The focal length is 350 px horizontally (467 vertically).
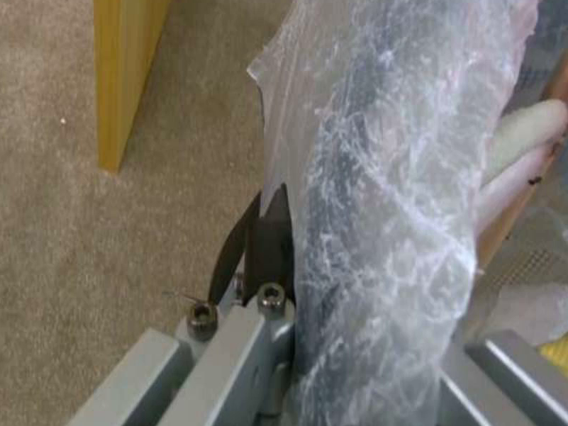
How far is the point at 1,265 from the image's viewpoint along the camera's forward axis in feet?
1.090

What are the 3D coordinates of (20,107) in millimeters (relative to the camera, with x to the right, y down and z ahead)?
(-323, -97, 401)

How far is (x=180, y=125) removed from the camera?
482mm

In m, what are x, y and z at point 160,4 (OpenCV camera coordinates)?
(-0.173, -0.219, 0.473)

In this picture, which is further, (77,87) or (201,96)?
(201,96)

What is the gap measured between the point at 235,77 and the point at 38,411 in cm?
42.3

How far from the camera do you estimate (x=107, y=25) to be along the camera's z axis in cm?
28.9

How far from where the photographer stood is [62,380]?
1.042 ft

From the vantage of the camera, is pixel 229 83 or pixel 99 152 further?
pixel 229 83

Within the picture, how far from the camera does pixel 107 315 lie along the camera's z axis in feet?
1.166

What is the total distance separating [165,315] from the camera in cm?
38.0

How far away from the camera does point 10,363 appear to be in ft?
1.002

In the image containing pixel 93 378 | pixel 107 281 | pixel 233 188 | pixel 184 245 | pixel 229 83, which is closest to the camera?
pixel 93 378

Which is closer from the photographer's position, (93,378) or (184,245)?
(93,378)

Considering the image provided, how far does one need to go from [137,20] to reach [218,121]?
17.7 cm

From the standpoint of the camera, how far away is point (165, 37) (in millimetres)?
533

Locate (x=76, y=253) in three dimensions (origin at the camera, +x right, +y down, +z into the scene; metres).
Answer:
(-0.228, 0.033, 0.366)

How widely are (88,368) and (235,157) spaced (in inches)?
10.81

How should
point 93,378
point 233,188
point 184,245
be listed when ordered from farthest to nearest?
point 233,188
point 184,245
point 93,378

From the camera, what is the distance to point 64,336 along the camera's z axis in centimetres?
33.2

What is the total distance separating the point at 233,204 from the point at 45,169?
0.228 metres

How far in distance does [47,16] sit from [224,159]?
0.291 metres

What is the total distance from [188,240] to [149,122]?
0.143 meters
